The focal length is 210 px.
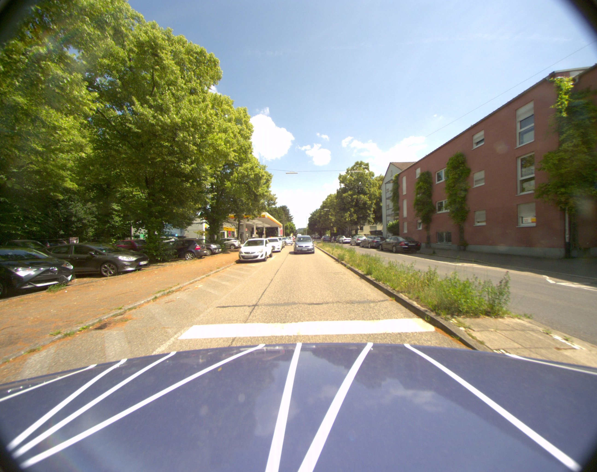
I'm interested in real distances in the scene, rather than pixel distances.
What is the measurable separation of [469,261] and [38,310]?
56.9ft

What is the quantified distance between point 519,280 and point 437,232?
43.8 feet

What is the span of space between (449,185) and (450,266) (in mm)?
9031

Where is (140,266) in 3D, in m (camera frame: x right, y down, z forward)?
(-7.16, 1.24, 9.41)

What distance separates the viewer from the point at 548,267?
9344mm

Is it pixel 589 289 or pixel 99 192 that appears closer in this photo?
pixel 589 289

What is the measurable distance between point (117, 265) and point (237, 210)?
42.1ft

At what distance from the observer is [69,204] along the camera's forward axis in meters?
29.5

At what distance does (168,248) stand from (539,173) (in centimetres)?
2078

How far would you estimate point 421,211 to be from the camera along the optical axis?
2068 centimetres

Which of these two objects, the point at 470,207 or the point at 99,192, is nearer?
the point at 470,207

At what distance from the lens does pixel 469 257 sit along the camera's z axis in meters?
13.5

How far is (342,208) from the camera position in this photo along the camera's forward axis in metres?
43.8

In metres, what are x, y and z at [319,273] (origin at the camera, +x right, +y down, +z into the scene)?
(0.86, 1.52, 9.13)

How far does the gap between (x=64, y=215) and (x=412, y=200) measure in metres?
48.0

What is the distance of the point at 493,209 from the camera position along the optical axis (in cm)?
1374

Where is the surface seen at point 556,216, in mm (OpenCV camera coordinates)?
(12726, -1109, 10407)

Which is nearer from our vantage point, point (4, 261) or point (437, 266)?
point (4, 261)

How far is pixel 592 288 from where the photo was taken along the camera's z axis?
20.3ft

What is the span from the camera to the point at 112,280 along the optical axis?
27.8 feet

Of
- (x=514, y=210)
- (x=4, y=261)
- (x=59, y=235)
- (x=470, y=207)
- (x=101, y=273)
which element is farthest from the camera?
(x=59, y=235)

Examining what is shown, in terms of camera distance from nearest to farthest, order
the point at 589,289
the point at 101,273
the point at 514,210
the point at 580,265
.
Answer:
the point at 589,289
the point at 101,273
the point at 580,265
the point at 514,210

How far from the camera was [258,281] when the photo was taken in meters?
7.87
